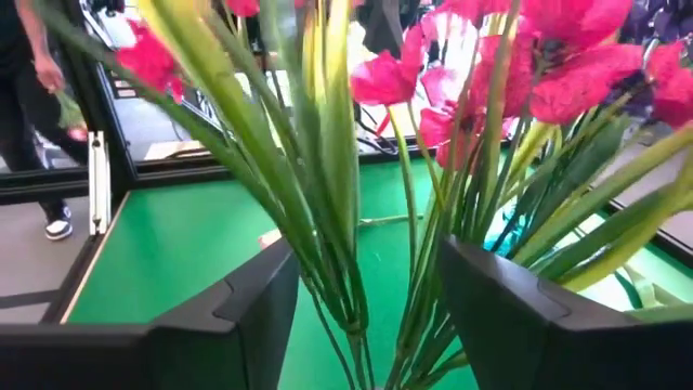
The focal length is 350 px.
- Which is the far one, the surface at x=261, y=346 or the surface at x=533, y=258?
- In this photo, of the surface at x=261, y=346 and the surface at x=533, y=258, the more distant one is the surface at x=533, y=258.
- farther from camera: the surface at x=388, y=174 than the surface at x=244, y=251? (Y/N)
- Y
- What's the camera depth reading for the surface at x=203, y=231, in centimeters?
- Measured from the camera, the surface at x=203, y=231 is 50 cm away.
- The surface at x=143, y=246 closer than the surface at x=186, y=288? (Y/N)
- N
